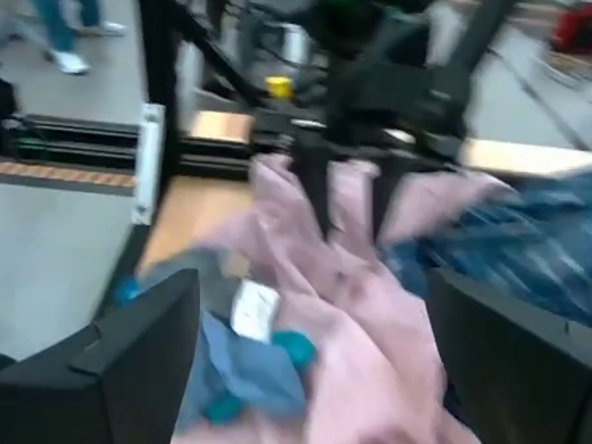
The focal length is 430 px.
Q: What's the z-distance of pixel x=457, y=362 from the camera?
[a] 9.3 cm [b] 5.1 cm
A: a
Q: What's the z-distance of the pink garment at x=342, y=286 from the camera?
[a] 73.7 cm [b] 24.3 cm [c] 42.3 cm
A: c
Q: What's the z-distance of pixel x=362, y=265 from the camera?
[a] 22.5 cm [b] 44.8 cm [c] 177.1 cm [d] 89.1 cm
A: b
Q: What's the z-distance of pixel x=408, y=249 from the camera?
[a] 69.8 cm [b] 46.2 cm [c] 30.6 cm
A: b
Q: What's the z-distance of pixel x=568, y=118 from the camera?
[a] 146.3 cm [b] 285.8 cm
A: b
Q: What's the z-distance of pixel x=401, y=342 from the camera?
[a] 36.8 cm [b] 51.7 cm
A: a
